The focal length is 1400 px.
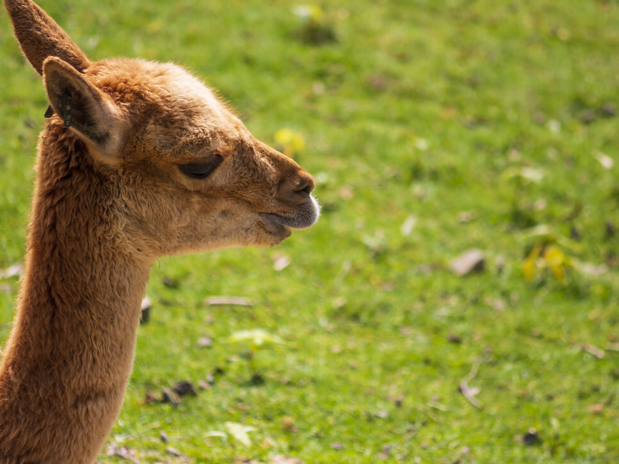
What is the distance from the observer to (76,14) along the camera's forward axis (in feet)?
47.2

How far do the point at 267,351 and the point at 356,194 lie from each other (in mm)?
3776

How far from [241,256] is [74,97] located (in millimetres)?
6574

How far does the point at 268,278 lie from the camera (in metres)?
10.6

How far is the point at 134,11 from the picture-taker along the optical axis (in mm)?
15129

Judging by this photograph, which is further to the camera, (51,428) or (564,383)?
(564,383)

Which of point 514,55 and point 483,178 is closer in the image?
point 483,178

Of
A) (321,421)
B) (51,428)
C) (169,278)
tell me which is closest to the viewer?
(51,428)

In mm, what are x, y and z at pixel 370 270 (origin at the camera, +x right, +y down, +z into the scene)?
(482, 307, 11198)

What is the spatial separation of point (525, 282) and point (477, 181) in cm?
225

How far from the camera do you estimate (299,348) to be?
9.44 m

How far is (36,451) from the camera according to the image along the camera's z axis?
4.85 m

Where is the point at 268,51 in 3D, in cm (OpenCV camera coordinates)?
(-45, -196, 1525)

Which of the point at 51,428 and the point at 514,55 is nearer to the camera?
the point at 51,428

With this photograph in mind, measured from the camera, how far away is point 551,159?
1409 cm

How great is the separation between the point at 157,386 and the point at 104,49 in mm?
5988

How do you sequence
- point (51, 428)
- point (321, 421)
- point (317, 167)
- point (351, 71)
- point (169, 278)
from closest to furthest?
point (51, 428), point (321, 421), point (169, 278), point (317, 167), point (351, 71)

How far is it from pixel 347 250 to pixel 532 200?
8.00 ft

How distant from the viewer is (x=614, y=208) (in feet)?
43.3

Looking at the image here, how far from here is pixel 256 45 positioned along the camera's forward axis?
1532cm

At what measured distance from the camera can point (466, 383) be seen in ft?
30.7

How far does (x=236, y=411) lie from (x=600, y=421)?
94.3 inches

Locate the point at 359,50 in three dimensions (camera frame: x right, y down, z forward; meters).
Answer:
(0.58, -2.09, 16.16)
